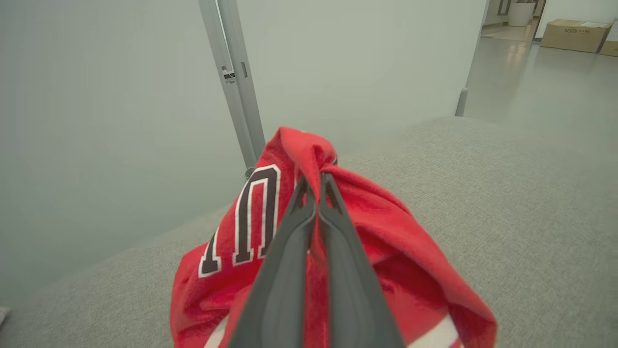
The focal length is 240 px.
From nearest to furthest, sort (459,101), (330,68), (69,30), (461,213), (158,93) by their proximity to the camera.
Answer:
(461,213)
(69,30)
(158,93)
(330,68)
(459,101)

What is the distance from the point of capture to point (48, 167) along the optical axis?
41.2cm

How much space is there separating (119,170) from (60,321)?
1.134ft

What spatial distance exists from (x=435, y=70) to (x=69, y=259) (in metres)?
1.21

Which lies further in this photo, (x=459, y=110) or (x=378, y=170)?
(x=459, y=110)

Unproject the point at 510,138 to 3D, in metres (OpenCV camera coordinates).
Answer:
(0.402, -0.055, 0.455)

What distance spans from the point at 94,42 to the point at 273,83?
1.130 feet

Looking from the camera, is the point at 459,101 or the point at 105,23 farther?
the point at 459,101

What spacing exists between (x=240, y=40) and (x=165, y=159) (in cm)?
30.7

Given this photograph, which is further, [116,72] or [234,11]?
[234,11]

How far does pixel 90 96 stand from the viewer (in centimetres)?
40.4

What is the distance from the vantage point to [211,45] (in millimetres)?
472

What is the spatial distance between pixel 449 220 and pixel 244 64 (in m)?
0.50

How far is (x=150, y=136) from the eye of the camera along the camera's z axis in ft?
1.59

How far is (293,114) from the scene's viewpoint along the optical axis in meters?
0.65

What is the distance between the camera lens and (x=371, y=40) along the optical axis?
673 mm

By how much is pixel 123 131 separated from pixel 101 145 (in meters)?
0.05

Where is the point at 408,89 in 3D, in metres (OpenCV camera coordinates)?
(0.361, -0.278, 0.841)

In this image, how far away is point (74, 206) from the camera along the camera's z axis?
0.46 metres

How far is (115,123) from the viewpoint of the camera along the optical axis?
0.44 metres

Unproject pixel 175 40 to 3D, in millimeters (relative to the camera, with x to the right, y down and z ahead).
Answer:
(-250, -237, 435)

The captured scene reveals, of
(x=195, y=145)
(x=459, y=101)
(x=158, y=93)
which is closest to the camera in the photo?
(x=158, y=93)

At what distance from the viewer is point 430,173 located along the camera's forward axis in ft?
1.20
